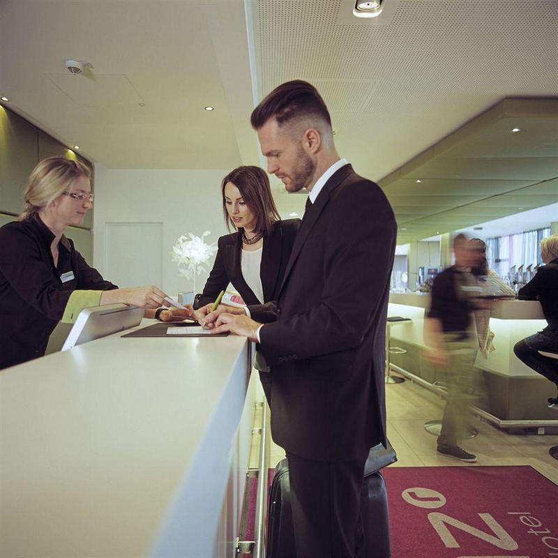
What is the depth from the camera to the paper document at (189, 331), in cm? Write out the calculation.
Opposite edges: (166, 331), (211, 331)
True size parallel to the image plane ≈ 13.7 cm
Size in pixels = 211 - 166 = 45 px
Focal length ≈ 450 px
Depth = focal length × true size / size in pixels = 450 × 13.7 / 45 = 137.0 cm
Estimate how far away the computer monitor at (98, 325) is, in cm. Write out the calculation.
Opposite edges: (65, 340), (144, 312)
True size parallel to the image plane ≈ 24.5 cm
Size in pixels = √((144 - 65)² + (340 - 312)²) = 84 px
Depth = focal length × true size / size in pixels = 450 × 24.5 / 84 = 131.2 cm
